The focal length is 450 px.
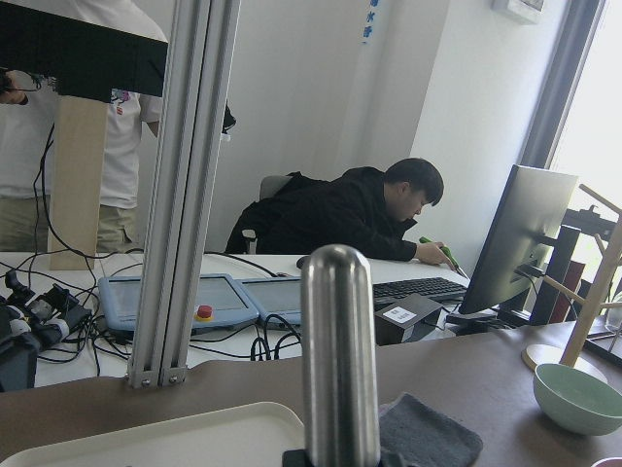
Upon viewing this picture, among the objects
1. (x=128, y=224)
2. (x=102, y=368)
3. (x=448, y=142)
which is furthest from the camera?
(x=448, y=142)

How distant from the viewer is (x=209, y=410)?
537 millimetres

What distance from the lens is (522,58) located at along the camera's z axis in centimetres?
248.5

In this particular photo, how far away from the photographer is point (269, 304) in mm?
1031

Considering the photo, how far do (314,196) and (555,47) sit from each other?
184.2cm

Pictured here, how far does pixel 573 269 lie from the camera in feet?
3.965

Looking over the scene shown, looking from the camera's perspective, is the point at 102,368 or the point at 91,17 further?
the point at 91,17

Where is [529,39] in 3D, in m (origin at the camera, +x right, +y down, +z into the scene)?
(1.190, -1.076, 2.465)

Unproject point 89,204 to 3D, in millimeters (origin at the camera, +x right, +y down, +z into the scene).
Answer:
(-505, -71, 1030)

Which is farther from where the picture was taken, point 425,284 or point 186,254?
point 425,284

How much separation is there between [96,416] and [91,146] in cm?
68.6

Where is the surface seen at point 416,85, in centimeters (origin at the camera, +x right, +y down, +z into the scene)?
(52.0, -74.8, 224.1)

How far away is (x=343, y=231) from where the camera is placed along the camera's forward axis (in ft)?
5.525

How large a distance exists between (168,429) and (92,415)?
0.084 meters

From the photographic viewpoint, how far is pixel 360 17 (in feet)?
7.795

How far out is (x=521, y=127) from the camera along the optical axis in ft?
8.749

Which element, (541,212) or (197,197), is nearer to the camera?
(197,197)

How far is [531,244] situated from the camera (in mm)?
1045

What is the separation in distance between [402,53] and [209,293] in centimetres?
179.8

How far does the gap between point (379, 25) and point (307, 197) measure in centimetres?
113.3

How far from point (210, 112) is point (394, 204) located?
1.341 metres

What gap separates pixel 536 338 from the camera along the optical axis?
0.969 m

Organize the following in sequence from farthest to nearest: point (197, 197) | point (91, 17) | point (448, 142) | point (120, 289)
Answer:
point (448, 142), point (91, 17), point (120, 289), point (197, 197)
